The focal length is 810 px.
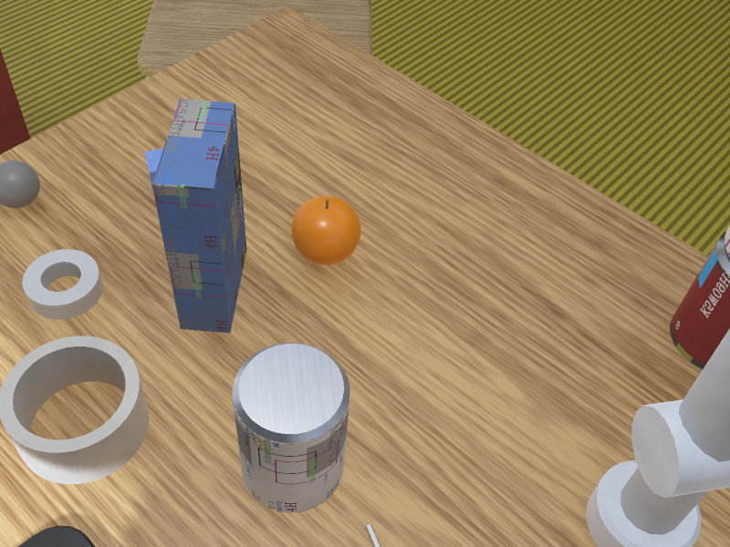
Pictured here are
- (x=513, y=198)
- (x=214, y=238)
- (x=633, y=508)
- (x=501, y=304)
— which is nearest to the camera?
(x=633, y=508)

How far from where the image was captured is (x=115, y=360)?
0.586 metres

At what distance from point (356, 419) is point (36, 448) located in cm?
22.7

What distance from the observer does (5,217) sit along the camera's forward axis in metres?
0.730

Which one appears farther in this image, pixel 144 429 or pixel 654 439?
pixel 144 429

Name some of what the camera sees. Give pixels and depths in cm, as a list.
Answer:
- ball (17, 184): 70.9 cm
- box (203, 213): 55.5 cm
- can (291, 425): 49.0 cm

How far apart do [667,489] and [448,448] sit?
0.180 meters

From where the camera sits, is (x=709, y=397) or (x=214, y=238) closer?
(x=709, y=397)

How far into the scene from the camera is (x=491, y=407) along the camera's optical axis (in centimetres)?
63.4

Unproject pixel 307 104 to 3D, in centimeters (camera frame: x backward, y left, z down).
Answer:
(-85.8, 6.1, -18.0)

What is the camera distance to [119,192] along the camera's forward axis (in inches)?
29.84

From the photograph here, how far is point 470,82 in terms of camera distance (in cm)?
226.5

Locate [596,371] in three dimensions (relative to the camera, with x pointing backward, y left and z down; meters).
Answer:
(-0.662, -0.189, 0.080)

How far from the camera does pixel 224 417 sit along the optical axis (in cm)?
61.4

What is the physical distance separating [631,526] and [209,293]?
346mm

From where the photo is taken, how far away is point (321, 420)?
493 millimetres

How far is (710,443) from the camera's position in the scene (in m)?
0.448
